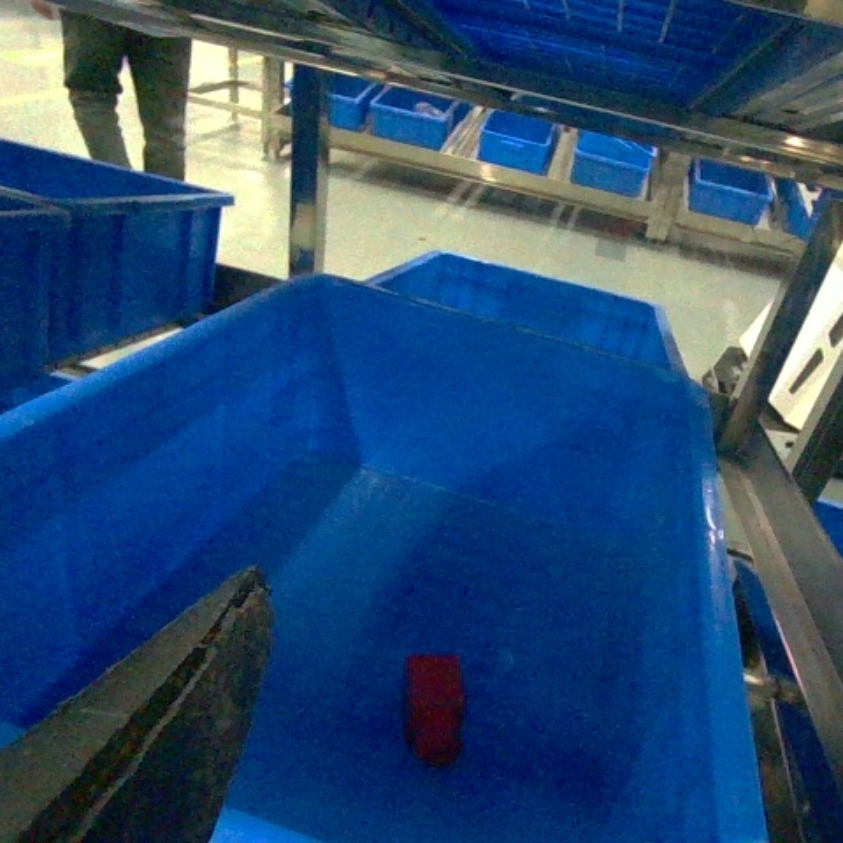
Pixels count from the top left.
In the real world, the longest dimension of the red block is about 0.059 m.
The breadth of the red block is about 0.031 m.
